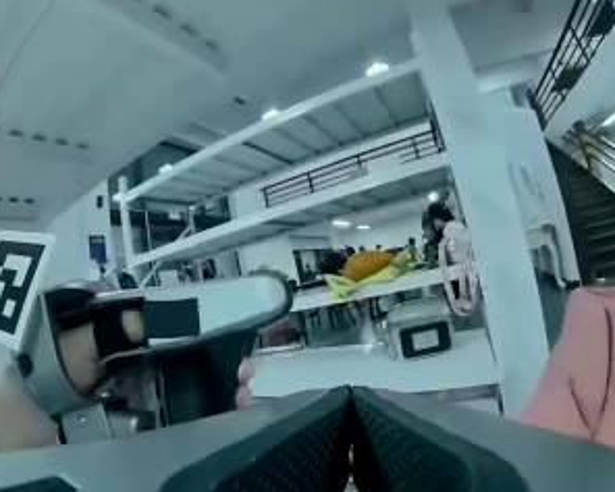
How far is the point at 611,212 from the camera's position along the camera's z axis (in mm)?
2816

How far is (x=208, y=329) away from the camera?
0.16 meters

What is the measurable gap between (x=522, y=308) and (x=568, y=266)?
2145mm

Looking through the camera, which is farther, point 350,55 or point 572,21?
point 572,21

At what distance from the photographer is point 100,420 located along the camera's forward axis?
152mm

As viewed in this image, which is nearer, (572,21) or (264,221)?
(264,221)

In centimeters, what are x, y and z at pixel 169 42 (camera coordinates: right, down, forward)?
(-89.1, -124.1, 169.1)

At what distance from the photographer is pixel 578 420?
58.0cm

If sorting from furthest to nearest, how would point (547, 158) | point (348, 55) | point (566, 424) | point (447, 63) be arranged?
point (547, 158) → point (348, 55) → point (447, 63) → point (566, 424)

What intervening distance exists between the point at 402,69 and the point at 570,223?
9.262ft

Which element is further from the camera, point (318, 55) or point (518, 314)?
point (318, 55)

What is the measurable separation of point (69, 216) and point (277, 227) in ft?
14.61

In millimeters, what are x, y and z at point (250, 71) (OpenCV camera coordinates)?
(-487, -1385, 2315)

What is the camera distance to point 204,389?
0.17 metres

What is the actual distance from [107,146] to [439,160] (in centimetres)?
319.9

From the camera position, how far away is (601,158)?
332.9cm

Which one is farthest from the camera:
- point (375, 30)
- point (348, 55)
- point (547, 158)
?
point (547, 158)

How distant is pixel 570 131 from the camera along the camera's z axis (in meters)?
4.10

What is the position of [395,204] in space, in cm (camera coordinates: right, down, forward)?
(50.3, -24.0, 172.6)

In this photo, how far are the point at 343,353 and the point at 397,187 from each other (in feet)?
3.17

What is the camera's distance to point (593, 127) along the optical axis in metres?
3.61

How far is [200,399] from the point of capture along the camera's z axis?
0.17 meters

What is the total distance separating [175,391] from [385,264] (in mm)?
1104
